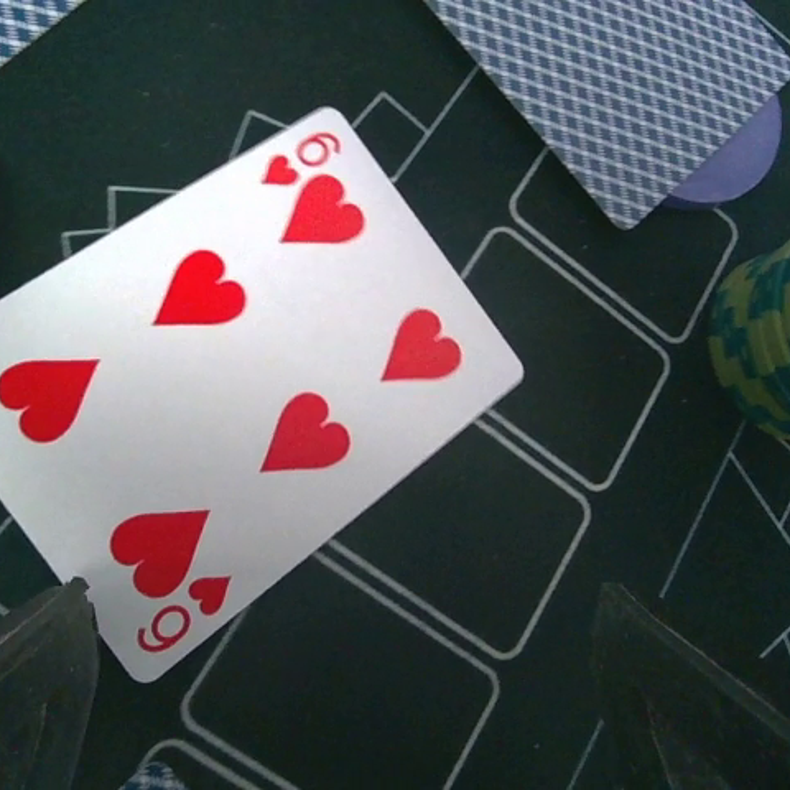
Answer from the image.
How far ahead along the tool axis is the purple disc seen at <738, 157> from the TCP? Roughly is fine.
7 cm.
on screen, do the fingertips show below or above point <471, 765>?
Above.
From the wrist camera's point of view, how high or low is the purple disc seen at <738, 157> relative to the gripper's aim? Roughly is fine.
Up 6 cm.
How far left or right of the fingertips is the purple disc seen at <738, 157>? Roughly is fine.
Right 8 cm.
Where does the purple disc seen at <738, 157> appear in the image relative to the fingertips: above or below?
Above.
